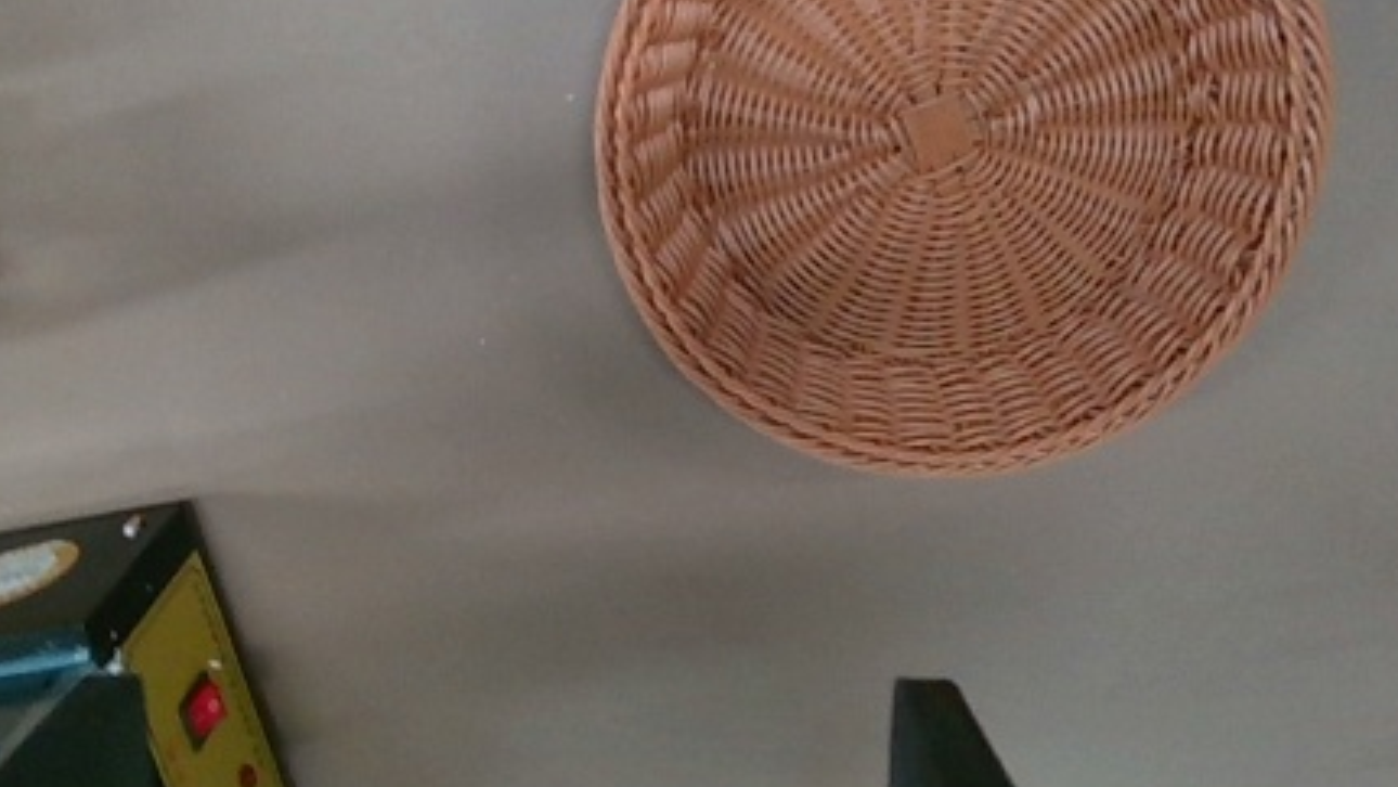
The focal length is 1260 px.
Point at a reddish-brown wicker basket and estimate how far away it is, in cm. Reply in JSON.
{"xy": [963, 89], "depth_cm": 54.2}
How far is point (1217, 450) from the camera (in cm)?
59.9
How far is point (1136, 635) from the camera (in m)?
0.63
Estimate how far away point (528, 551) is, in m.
0.64
